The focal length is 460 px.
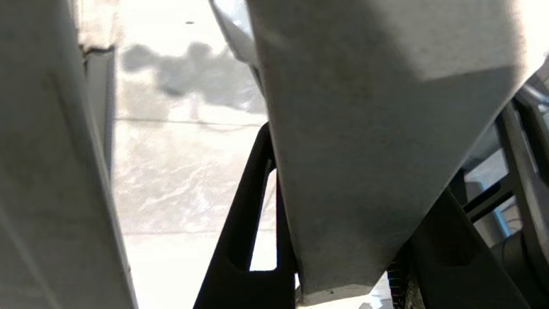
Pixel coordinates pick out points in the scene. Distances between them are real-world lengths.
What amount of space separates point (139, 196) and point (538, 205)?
4.284ft

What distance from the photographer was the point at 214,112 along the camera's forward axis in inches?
49.26

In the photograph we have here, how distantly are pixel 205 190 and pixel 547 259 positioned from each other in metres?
1.262

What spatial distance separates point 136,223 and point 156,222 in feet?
0.228

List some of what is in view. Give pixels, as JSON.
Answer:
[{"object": "board", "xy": [373, 64]}]

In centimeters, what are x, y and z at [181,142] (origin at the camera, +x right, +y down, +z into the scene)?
(-26.8, -3.7, 132.8)

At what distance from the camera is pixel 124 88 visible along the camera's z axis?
1145 millimetres

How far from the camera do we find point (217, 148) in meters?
1.371

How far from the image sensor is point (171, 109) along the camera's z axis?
1224 mm

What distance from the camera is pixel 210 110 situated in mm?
1244

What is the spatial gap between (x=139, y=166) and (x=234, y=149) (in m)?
0.288

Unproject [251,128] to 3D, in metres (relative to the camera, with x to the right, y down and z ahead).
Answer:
(-0.069, -0.076, 1.320)

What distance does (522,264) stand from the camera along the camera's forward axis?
364 mm

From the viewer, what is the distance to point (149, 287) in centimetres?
203.5

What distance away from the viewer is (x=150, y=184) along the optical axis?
4.810 ft
